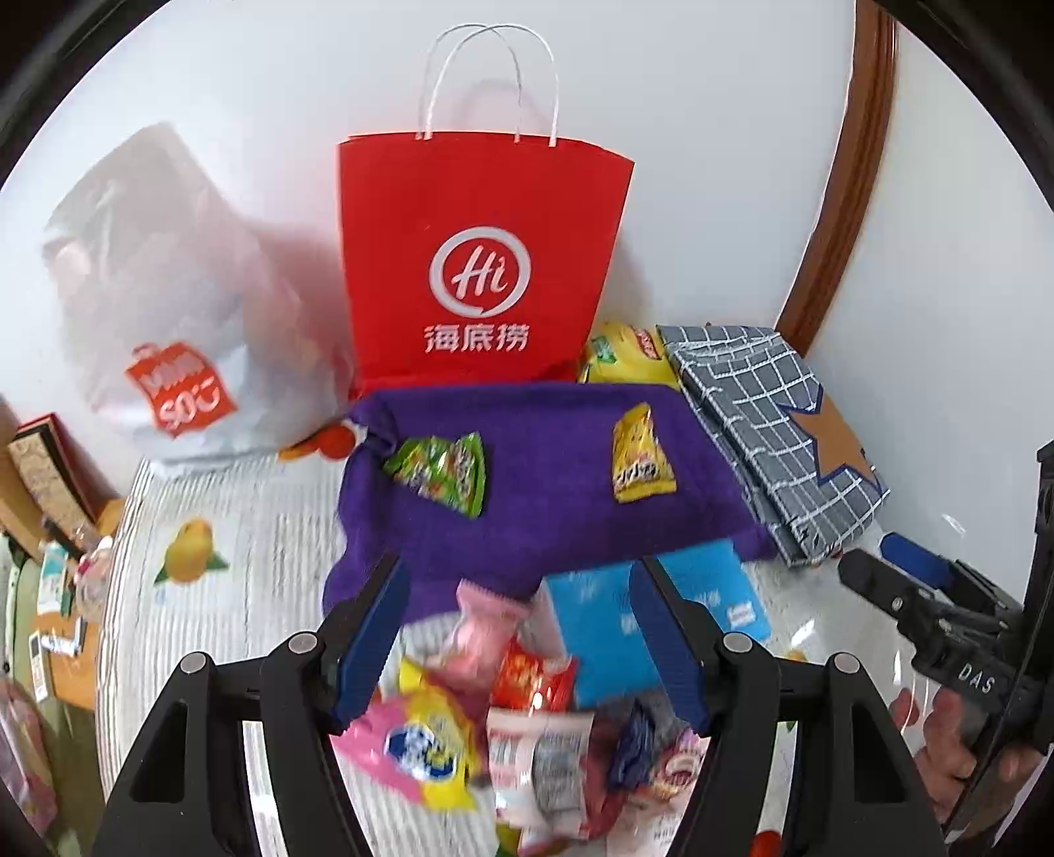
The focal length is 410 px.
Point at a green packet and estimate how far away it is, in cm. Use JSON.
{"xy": [448, 471], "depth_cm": 31.3}
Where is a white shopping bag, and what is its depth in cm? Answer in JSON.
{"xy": [188, 340], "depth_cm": 21.4}
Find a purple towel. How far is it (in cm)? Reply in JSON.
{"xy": [551, 516], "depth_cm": 34.2}
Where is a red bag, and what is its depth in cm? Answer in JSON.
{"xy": [481, 239], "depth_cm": 28.9}
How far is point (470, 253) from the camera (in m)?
0.296
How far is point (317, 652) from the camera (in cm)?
6.9
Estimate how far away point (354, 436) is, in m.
0.380
